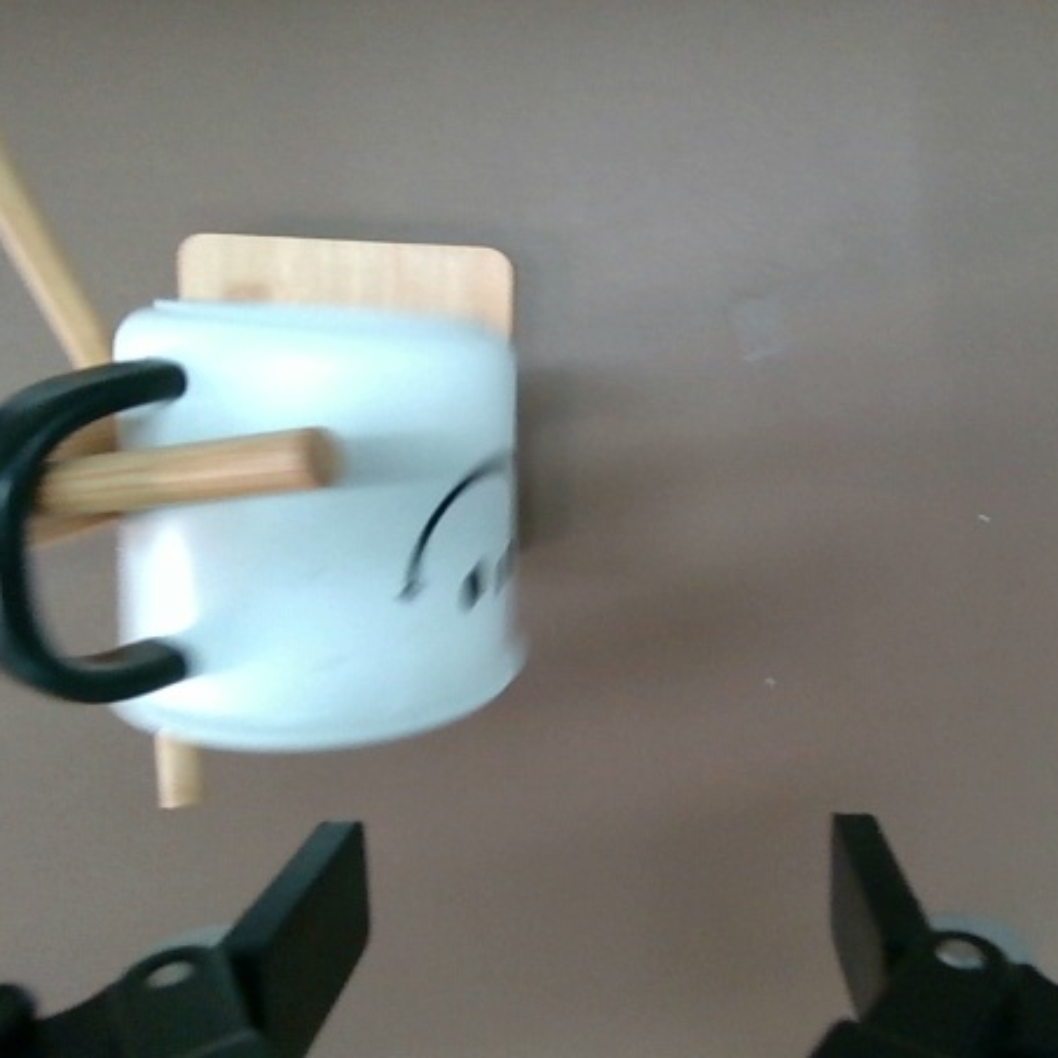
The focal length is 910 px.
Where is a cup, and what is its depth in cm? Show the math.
Pixel: (328, 619)
Opposite edges: (244, 747), (262, 305)
Size in the image = √((262 − 244)² + (747 − 305)²) = 442 px
Actual size ≈ 9.8 cm
Distance from the camera = focal length × actual size ÷ size in the image = 910 × 9.8 ÷ 442 = 20.2 cm
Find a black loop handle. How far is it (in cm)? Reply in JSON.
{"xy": [5, 450], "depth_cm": 15.4}
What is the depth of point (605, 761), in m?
0.498
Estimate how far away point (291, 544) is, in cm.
19.4
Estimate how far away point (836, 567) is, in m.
0.489
